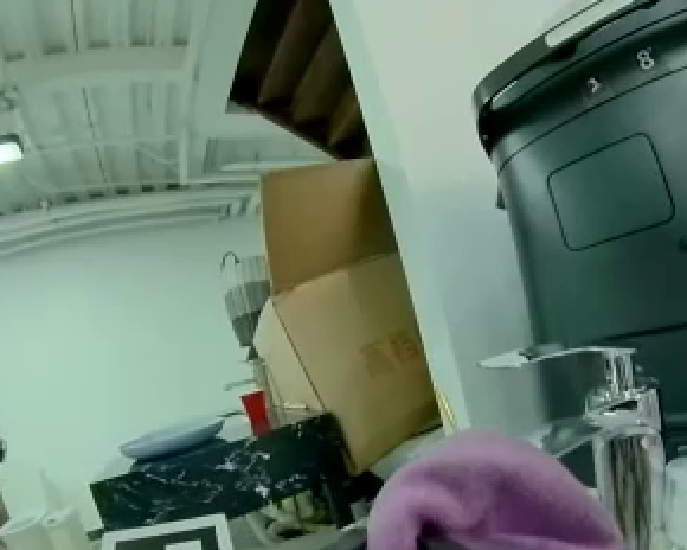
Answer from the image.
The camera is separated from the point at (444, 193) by 786 millimeters.
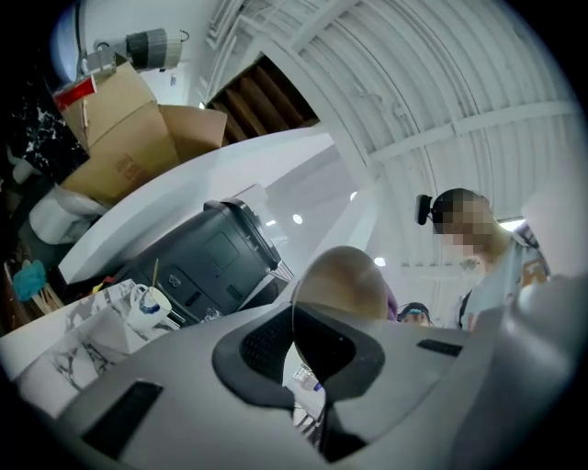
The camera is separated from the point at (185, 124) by 388 millimeters.
